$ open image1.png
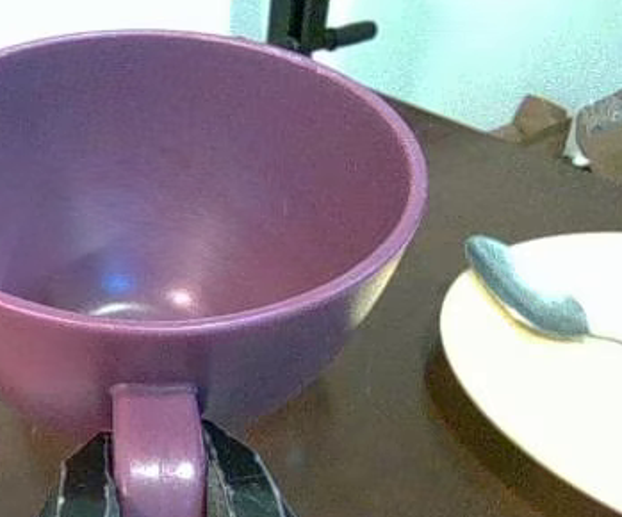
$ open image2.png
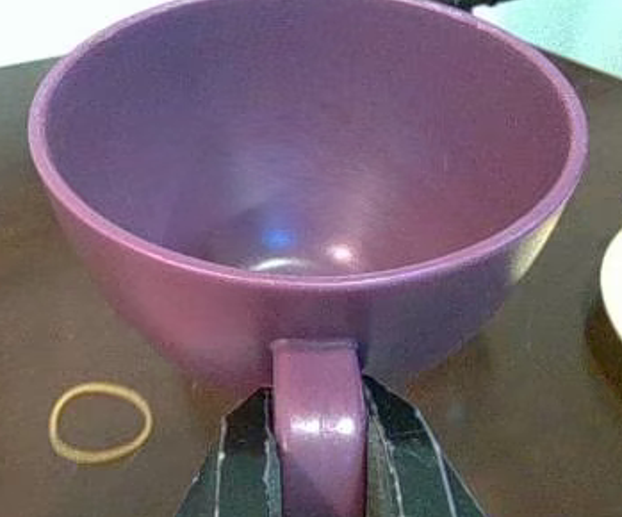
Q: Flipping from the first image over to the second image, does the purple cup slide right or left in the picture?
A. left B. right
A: B
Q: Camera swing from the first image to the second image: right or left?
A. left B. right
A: A
